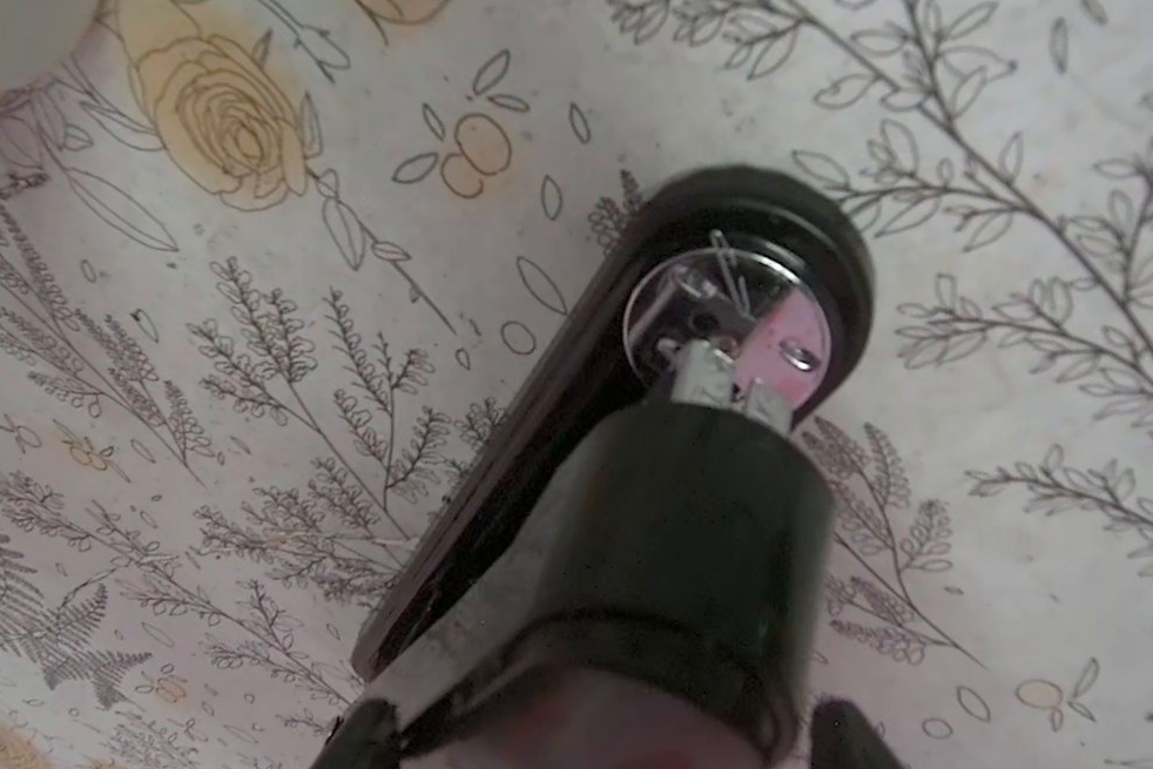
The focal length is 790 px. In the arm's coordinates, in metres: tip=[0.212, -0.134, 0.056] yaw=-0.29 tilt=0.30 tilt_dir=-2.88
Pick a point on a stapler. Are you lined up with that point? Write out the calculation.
Stapler: at (688, 364)
Where the gripper would land: (680, 428)
Gap right in the image ≈ 0.002 m
Gap up in the image ≈ 0.027 m
Image right, in the arm's axes = (cos(yaw), sin(yaw)) = (cos(-0.29), sin(-0.29)) = (0.958, -0.286)
Image up, in the arm's axes = (-sin(yaw), cos(yaw)) = (0.286, 0.958)
Move = gap right * image right + gap up * image up = 0.002 * (0.958, -0.286) + 0.027 * (0.286, 0.958) = (0.010, 0.025) m
Goal = tip + move = (0.212, -0.134) + (0.010, 0.025) = (0.222, -0.109) m
Length of the move = sqrt(0.010^2 + 0.025^2) = 0.027 m
Lined up (within 0.02 m)? 0.027 >= 0.02, so no
